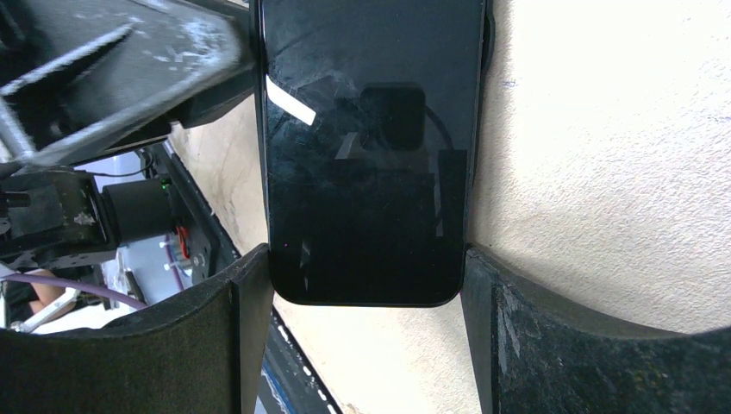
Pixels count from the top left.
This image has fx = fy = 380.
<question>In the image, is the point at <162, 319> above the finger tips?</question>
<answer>No.</answer>
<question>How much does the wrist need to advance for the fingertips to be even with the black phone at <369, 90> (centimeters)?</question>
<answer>The approach depth from the fingertips to the black phone at <369, 90> is about 2.6 centimeters.</answer>
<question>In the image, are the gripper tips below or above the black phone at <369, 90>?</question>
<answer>The gripper tips appear below the black phone at <369, 90> in the image.</answer>
